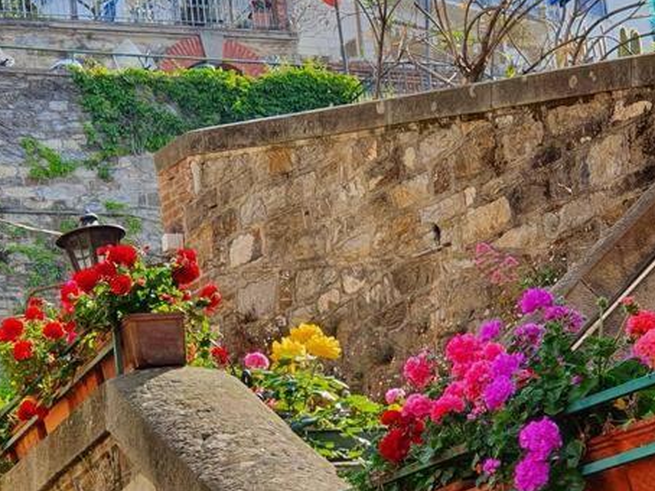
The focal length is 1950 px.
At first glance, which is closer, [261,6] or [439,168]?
[439,168]

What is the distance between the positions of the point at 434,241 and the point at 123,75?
42.6ft

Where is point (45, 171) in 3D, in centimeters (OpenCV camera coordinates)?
(-301, -79, 2088)

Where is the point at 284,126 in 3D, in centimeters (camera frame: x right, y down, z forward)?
(-21, -60, 987)

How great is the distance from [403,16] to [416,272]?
19.3 m

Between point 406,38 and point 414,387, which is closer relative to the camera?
point 414,387

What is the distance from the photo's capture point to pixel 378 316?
943cm

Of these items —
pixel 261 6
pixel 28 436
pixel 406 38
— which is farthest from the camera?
pixel 261 6

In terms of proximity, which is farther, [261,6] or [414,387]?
[261,6]

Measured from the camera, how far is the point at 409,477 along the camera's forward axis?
4538 mm

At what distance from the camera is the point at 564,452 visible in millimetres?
3935

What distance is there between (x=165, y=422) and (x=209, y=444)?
0.17 m

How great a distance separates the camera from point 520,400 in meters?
4.10

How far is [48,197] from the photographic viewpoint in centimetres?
2084

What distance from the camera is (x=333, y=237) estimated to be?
966cm

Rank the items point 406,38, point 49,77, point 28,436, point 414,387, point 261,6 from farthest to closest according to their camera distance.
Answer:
1. point 261,6
2. point 49,77
3. point 406,38
4. point 28,436
5. point 414,387

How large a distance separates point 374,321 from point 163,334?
3.36 m

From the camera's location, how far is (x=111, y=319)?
6.25 metres

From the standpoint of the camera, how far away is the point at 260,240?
998 centimetres

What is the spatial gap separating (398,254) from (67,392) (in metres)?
3.03

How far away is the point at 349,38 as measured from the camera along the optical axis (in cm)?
2989

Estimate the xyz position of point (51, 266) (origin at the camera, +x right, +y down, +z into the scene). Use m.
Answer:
(-2.90, 0.22, 20.49)

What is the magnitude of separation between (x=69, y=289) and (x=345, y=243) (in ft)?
10.5
